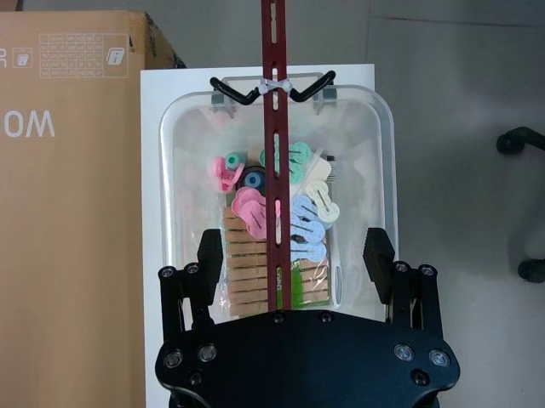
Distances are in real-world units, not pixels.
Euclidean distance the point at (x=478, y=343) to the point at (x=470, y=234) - 36.1 cm.
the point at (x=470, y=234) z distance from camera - 102.0 cm.
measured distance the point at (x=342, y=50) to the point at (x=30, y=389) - 104.4 cm.
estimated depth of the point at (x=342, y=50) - 98.1 cm.
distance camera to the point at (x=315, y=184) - 41.1 cm.
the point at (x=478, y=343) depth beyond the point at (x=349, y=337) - 94.4 cm.
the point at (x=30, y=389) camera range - 48.3 cm.
